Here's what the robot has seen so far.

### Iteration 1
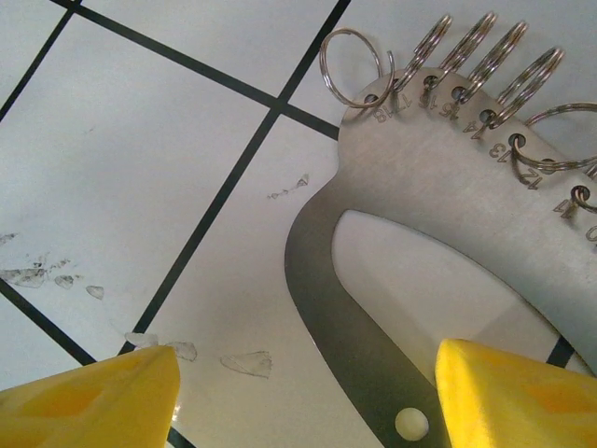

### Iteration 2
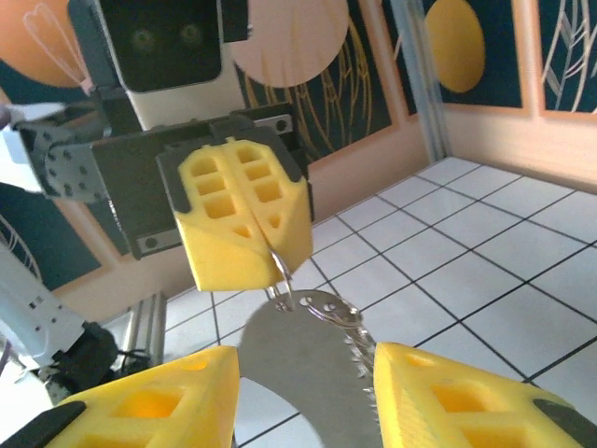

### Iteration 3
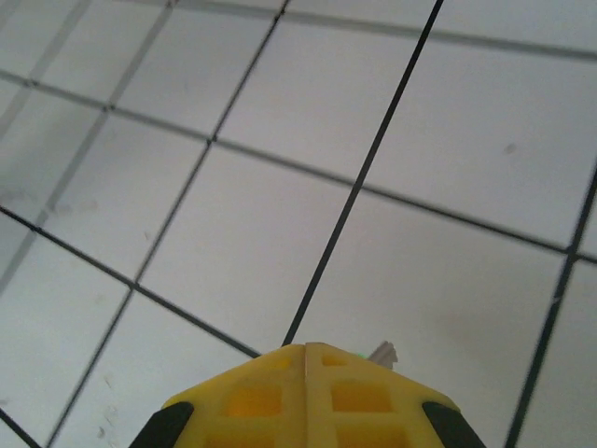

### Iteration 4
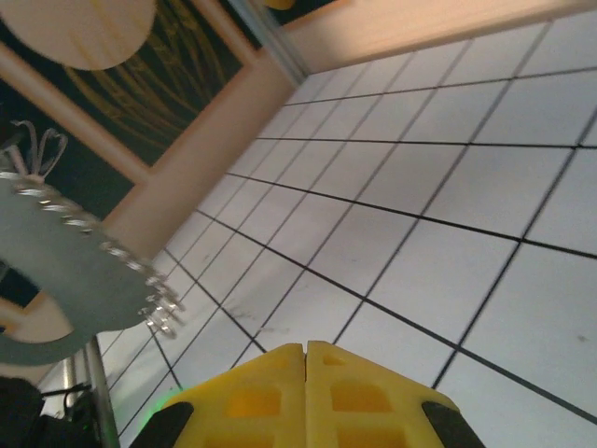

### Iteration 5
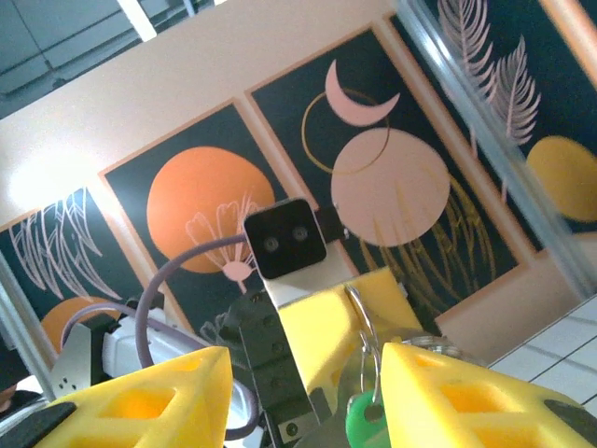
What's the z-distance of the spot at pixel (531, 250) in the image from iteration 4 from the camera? 27.9 centimetres
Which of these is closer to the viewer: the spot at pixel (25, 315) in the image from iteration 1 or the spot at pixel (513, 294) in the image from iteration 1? the spot at pixel (513, 294) in the image from iteration 1
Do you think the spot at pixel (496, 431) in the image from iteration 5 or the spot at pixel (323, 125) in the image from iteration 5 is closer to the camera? the spot at pixel (496, 431) in the image from iteration 5
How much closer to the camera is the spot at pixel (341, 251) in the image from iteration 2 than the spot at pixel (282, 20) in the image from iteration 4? 11.0 centimetres
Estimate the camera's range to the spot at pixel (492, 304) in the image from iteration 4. 27.3 centimetres
